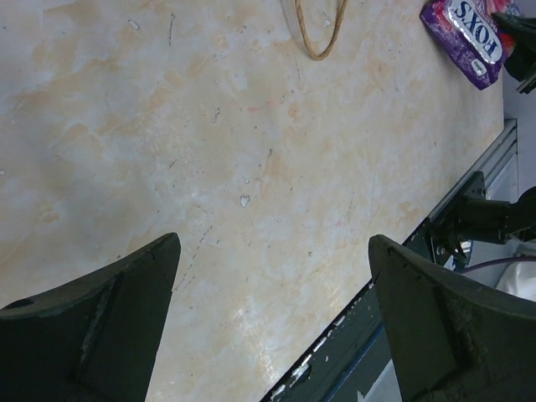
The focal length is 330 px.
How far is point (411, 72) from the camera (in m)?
0.376
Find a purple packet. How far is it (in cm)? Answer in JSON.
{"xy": [462, 25], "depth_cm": 38.2}
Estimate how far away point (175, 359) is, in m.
0.219
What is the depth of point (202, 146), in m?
0.215
